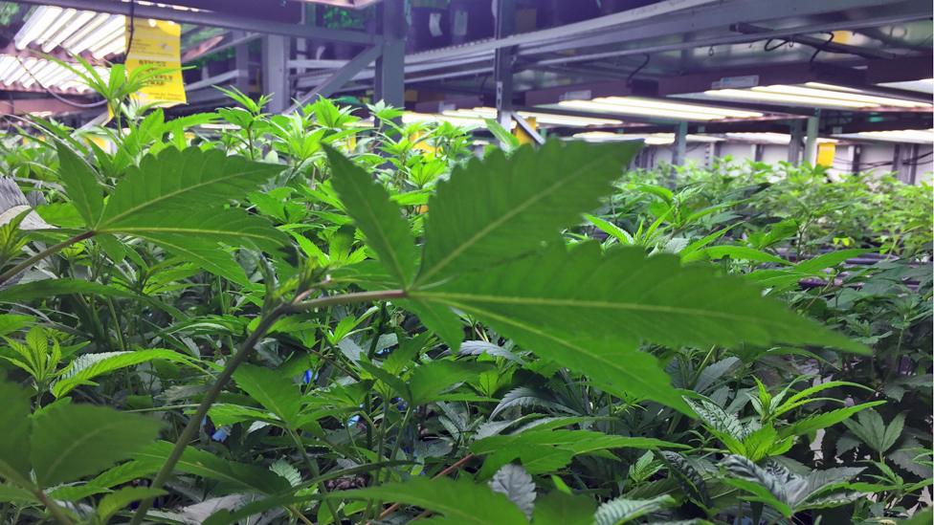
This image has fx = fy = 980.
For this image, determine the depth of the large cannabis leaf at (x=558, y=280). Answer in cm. 31.7 cm
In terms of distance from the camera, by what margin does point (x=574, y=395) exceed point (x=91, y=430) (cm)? 7.0 cm
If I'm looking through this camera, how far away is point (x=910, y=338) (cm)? 47.3 cm
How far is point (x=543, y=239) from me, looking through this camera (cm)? 31.5 cm
